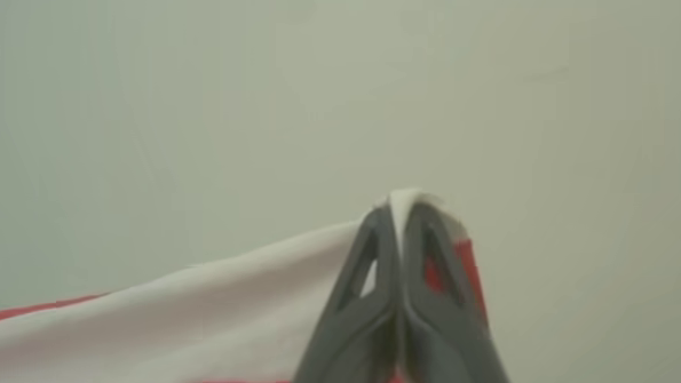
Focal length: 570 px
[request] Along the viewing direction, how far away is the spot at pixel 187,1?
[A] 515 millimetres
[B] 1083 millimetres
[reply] A
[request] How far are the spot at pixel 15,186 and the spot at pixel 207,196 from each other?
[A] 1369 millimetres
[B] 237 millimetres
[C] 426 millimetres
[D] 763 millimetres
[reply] B
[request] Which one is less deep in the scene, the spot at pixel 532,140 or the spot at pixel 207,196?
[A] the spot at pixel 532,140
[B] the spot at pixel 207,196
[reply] A
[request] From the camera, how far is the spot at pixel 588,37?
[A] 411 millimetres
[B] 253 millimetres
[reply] A
